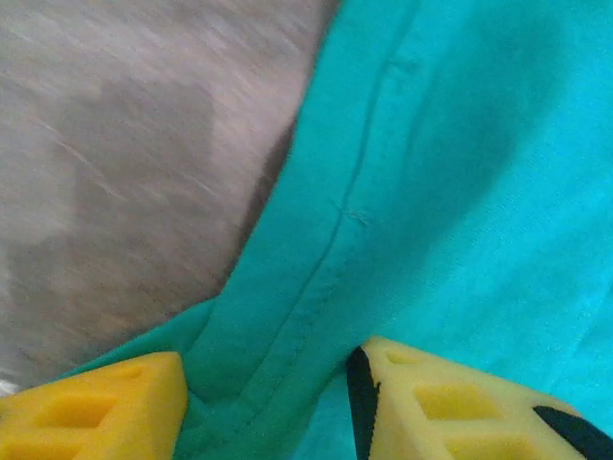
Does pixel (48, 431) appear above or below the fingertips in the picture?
below
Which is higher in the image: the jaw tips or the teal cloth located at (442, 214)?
the teal cloth located at (442, 214)
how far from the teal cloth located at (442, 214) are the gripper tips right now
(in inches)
2.0 in
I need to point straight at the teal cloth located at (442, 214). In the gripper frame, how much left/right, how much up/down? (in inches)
1.6 in to the right and 1.0 in up
